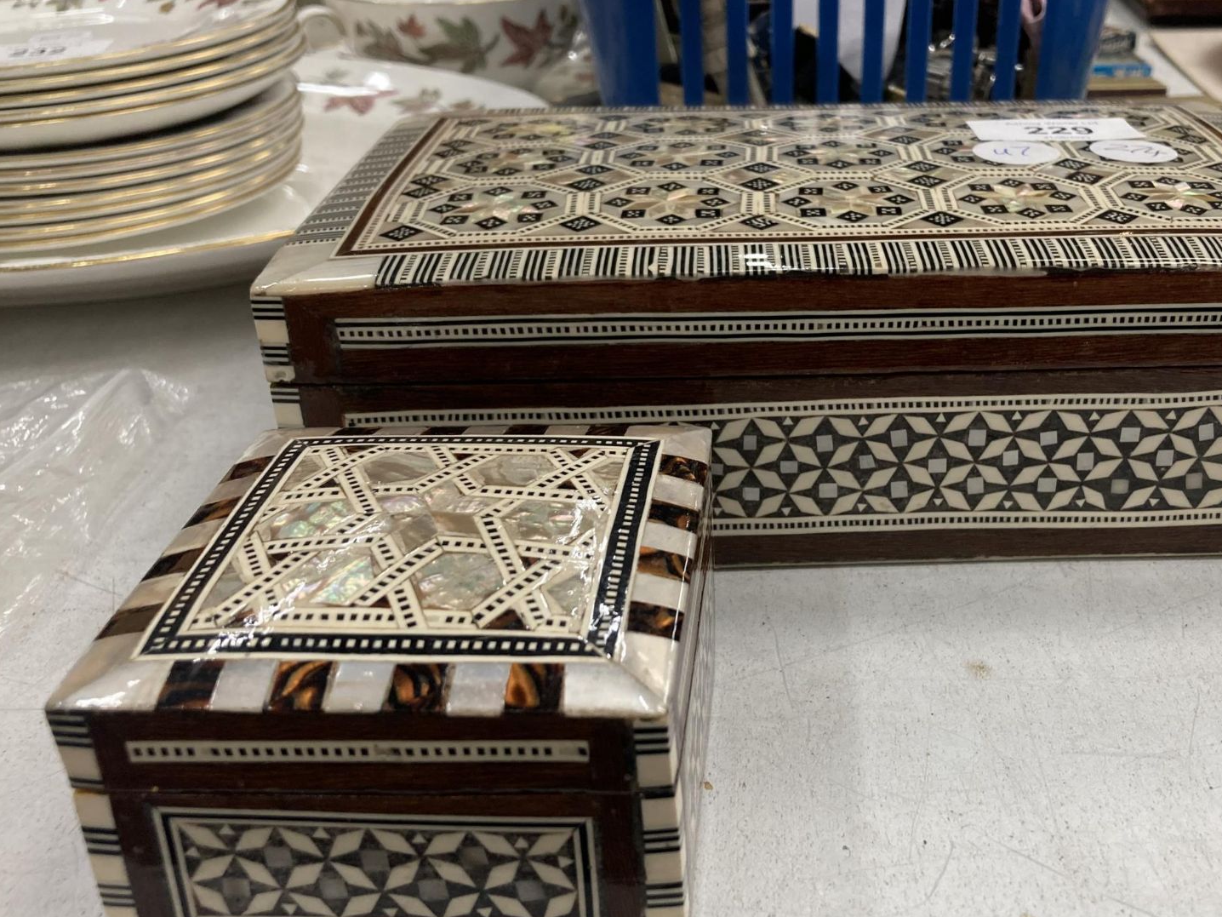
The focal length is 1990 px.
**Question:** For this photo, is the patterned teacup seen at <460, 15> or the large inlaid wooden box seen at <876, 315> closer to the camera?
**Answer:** the large inlaid wooden box

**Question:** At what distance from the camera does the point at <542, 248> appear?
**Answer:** 46.1cm

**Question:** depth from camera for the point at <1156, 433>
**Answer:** 47.3cm

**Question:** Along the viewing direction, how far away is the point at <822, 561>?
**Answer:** 49.1cm

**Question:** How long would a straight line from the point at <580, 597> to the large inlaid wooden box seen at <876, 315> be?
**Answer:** 11.3cm

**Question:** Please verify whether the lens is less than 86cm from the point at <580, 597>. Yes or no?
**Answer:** yes

